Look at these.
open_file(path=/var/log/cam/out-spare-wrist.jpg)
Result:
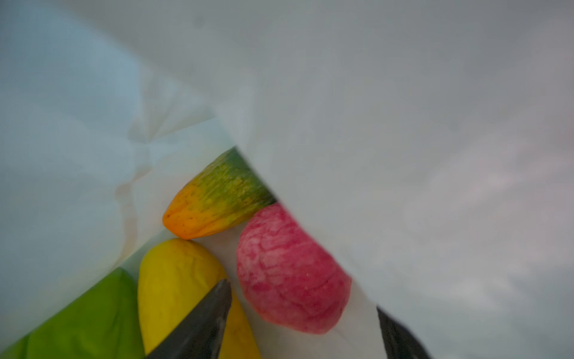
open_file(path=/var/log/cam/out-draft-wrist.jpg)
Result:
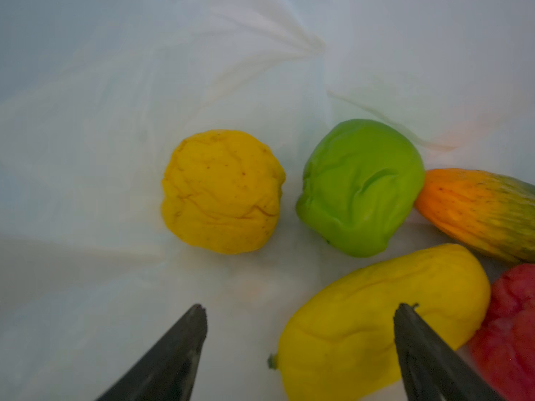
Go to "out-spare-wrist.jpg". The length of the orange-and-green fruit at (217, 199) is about 7 centimeters.
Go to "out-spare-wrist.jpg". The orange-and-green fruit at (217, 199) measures 4 centimeters across.
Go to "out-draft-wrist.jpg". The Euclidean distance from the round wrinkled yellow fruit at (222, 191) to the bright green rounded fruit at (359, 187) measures 7 centimeters.
